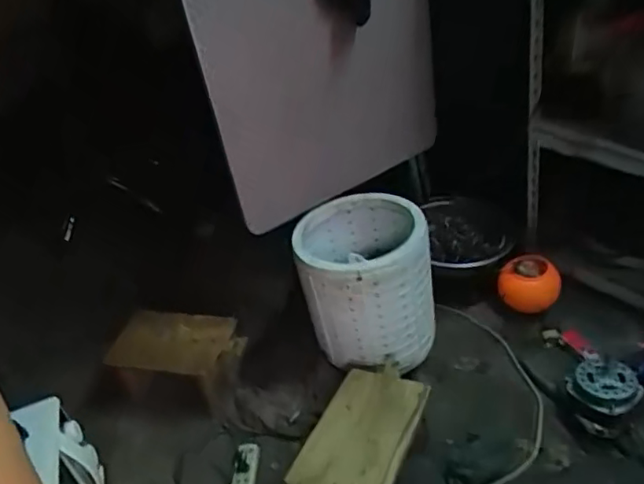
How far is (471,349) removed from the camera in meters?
1.444

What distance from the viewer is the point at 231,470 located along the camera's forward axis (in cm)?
125.5

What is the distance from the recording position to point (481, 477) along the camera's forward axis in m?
1.126

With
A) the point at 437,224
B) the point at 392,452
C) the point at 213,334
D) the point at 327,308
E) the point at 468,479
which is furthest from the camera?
the point at 437,224

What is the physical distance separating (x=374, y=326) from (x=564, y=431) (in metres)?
0.509

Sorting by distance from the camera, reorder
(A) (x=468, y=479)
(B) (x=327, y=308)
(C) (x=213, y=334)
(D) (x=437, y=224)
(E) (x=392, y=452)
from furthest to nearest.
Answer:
(D) (x=437, y=224) > (C) (x=213, y=334) > (B) (x=327, y=308) > (A) (x=468, y=479) > (E) (x=392, y=452)

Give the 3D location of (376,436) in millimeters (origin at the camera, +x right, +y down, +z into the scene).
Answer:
(98, 351, 1055)

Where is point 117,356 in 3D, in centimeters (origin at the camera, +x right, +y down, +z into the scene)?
(-50.9, 28.4, 147.3)

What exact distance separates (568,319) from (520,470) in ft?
1.516

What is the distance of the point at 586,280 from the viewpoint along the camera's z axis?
1.550 metres

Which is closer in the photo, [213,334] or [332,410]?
[332,410]

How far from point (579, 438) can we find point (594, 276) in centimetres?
51.4

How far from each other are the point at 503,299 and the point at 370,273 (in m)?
0.569

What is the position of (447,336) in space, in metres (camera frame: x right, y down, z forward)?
(0.313, 0.236, 1.459)

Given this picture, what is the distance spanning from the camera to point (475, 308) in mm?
1627

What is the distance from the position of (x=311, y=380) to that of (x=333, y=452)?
0.347 metres

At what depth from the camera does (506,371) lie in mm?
1393

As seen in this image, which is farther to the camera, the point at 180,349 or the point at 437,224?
the point at 437,224

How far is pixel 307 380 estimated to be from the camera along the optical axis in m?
1.390

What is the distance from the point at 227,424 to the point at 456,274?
0.664 m

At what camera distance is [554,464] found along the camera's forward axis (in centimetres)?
116.1

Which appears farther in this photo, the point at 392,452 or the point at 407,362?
the point at 407,362

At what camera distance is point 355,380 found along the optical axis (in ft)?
4.003
